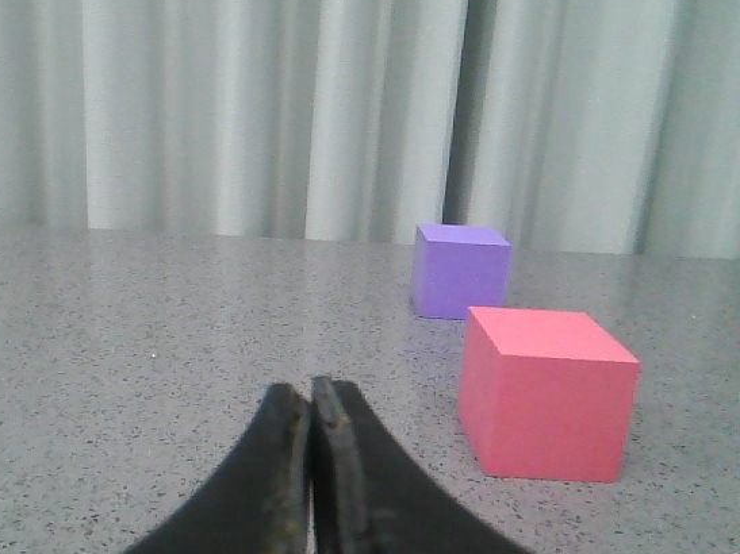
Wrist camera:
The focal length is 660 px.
(1) To look directly at the pinkish-red block at (x=545, y=396), should a person sharing the camera's viewpoint turn left or right?
Solution: Right.
(2) Does the pinkish-red block at (x=545, y=396) fail to be nearer the lens than the purple block at (x=461, y=261)?
Solution: No.
